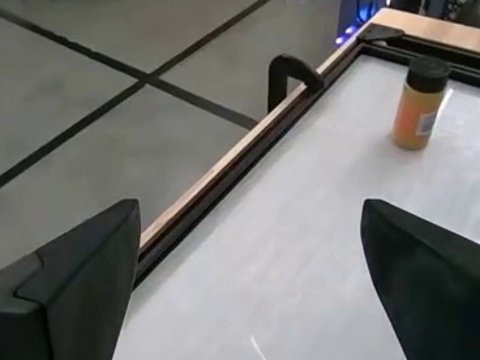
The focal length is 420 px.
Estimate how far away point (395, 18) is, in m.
0.79
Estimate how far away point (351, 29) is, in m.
1.84
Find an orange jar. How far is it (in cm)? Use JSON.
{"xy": [424, 90], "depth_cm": 48.5}
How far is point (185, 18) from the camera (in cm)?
286.1
